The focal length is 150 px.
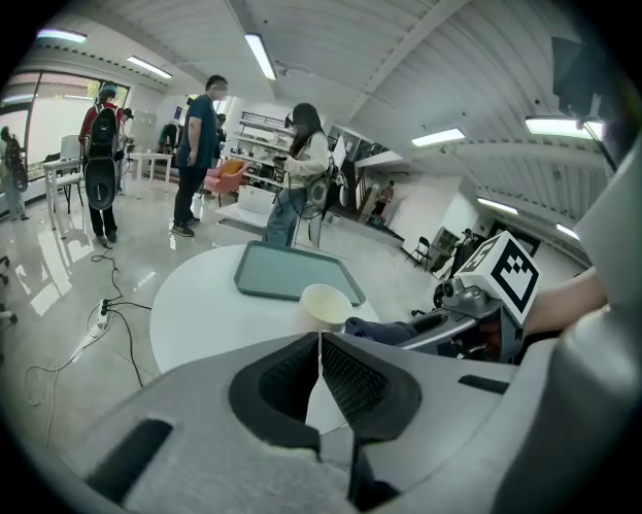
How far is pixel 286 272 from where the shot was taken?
1.408 ft

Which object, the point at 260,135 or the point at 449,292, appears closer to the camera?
the point at 449,292

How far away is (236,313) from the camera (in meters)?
0.253

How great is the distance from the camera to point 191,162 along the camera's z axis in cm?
103.4

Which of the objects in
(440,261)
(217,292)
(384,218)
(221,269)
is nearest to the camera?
(217,292)

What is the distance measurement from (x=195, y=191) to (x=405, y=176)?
581.6cm

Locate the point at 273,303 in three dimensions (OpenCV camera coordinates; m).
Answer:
(-0.100, 0.098, 0.312)

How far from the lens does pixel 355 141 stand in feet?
14.913

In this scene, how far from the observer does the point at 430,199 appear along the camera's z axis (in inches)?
153.77

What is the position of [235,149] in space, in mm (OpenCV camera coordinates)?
(-2090, -2649, 3088)

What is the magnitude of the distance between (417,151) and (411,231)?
232.1 centimetres

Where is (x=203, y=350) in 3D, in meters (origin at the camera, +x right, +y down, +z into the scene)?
(-0.170, 0.137, 0.172)

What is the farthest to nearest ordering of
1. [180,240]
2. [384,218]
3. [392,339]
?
[384,218] → [180,240] → [392,339]

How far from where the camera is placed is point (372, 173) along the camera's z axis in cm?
533.8

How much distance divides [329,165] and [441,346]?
1.229 m

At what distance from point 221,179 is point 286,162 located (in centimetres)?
210.2

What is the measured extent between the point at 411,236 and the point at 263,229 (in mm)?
4615

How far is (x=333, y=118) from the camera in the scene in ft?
9.955

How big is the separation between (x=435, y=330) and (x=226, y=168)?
3.558 meters

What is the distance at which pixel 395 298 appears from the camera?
212.5 centimetres

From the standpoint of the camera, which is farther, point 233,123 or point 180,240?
point 233,123

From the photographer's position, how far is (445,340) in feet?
0.340

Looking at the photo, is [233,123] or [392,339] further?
[233,123]
